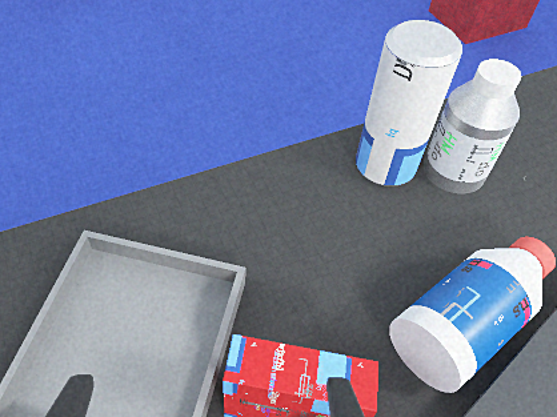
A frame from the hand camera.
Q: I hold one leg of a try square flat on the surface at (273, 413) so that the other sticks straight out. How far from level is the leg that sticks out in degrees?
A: 0°
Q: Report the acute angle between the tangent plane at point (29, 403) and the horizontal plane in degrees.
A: 0°
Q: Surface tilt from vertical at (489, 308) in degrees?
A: 72°
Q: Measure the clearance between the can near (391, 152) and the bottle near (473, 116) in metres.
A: 0.007 metres
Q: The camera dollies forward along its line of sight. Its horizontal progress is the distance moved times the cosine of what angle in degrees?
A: 52°
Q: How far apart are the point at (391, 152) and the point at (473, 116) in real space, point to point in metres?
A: 0.066 metres
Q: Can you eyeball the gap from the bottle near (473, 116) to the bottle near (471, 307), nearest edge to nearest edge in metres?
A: 0.068 metres
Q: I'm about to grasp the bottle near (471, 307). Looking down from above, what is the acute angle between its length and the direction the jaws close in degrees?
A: 39°
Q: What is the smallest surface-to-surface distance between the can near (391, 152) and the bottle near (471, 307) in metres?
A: 0.091 metres
